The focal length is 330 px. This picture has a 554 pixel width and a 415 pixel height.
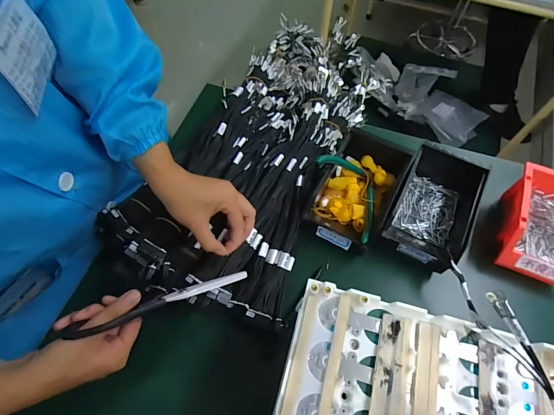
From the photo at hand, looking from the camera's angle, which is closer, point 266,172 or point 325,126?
point 266,172

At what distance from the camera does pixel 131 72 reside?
34.3 cm

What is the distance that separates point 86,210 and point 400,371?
14.80 inches

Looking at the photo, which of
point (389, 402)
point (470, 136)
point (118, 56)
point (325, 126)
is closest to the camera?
point (389, 402)

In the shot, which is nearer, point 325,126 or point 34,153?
point 34,153

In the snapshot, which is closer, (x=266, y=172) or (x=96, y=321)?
(x=96, y=321)

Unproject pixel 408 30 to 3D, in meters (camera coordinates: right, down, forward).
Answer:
(0.896, -1.209, 2.261)

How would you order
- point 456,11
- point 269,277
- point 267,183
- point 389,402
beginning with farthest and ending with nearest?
point 456,11 > point 267,183 > point 269,277 > point 389,402

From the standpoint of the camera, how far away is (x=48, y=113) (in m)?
0.299

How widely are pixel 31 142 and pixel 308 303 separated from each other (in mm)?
286

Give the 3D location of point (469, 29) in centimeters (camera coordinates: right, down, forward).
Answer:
(118.7, -110.1, 203.7)

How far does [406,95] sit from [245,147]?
124.3 cm

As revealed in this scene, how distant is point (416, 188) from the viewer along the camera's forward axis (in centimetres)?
55.2

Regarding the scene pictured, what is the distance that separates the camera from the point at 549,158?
44.01 inches

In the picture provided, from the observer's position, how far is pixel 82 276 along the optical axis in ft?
1.565

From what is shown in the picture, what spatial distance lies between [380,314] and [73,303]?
42.0 cm

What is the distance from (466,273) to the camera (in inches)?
19.57

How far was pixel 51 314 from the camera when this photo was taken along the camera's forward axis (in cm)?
43.9

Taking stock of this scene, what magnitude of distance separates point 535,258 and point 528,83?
5.172ft

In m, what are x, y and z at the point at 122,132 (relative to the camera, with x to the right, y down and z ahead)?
(-0.164, -0.079, 0.353)

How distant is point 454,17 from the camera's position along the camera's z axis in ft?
6.224

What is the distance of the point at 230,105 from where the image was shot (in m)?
0.528

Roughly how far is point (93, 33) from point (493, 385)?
485 mm
